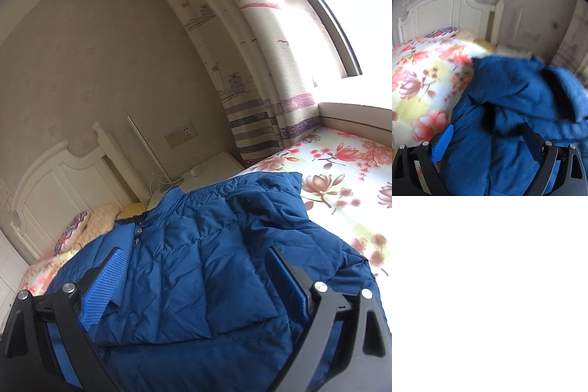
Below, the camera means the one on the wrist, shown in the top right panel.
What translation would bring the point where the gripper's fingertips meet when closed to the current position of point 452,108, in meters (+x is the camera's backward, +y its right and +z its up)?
(-0.025, -0.064, 0.018)

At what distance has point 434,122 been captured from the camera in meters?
0.129

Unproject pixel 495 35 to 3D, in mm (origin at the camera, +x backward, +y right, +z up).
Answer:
(-800, 62, 640)

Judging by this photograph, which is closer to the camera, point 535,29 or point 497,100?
point 497,100

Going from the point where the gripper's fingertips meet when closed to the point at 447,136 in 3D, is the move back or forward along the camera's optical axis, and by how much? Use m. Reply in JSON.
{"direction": "back", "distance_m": 0.043}

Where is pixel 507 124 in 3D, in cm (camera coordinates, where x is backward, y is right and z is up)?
(-11.1, 2.2, -3.3)

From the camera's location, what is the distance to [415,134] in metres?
0.101

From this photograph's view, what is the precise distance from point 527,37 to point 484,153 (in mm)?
1076

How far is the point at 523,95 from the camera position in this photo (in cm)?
11.2

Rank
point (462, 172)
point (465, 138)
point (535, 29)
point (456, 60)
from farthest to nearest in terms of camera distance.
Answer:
1. point (535, 29)
2. point (456, 60)
3. point (465, 138)
4. point (462, 172)

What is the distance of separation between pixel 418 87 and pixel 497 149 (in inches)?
6.81

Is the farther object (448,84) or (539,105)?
(448,84)

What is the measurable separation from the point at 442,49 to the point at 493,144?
273mm

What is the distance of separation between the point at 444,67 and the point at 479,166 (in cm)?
21.5

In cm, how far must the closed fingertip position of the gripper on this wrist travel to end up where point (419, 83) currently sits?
15.0

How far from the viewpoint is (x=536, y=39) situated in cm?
77.8

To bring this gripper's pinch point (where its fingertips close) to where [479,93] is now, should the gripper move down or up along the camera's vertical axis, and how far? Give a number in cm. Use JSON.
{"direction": "up", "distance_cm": 4.2}

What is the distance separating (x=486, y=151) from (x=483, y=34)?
3.335ft

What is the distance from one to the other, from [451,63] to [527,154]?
25.3 centimetres

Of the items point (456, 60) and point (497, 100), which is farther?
point (456, 60)

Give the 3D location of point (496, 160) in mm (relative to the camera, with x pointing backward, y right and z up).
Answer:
(-94, 8, -76)

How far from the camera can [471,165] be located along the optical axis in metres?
0.084

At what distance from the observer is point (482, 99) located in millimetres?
118

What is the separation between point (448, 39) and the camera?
264 millimetres

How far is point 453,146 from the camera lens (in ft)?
0.313

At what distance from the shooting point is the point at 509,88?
113mm

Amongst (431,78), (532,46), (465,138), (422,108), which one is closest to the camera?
(465,138)
